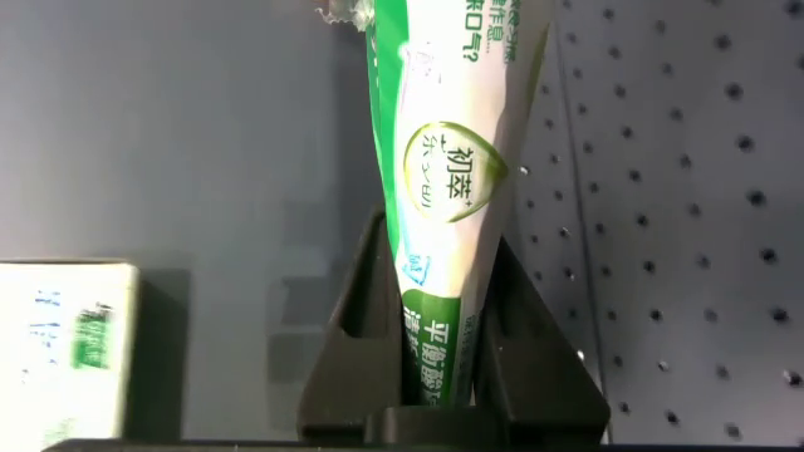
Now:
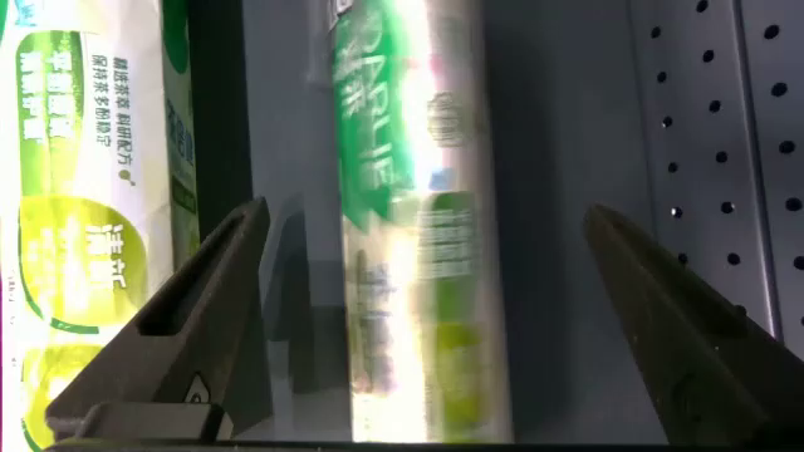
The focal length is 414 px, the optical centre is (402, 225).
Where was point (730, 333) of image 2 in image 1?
on the gripper
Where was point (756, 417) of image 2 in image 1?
on the gripper
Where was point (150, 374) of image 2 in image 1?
on the gripper
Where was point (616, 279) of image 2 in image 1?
on the gripper
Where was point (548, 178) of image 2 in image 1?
out of view
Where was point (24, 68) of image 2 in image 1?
out of view
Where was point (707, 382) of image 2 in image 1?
on the gripper
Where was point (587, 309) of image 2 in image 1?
out of view
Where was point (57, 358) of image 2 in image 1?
out of view
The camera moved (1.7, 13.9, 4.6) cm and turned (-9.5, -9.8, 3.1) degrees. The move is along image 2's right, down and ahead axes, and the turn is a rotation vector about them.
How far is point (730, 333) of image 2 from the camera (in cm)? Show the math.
Match in image 1: it moves with the camera, so can't triangulate
Estimated depth ≈ 7.7 cm
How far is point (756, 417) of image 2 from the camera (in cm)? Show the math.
Match in image 1: it moves with the camera, so can't triangulate
Estimated depth ≈ 6.2 cm
